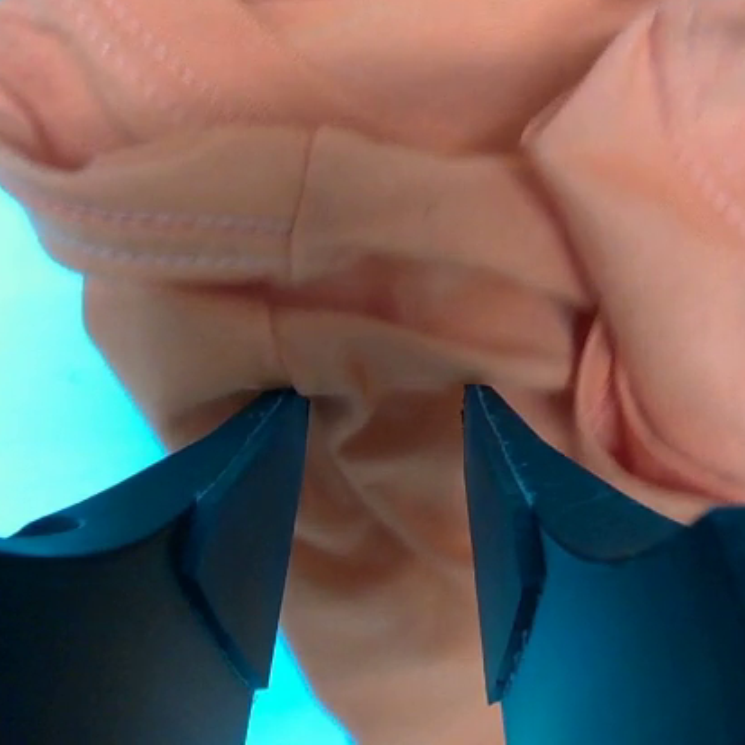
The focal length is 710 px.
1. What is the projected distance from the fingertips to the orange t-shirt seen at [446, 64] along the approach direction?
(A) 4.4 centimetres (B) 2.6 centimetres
(A) 4.4 centimetres
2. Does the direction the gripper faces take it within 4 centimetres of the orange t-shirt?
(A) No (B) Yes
(A) No
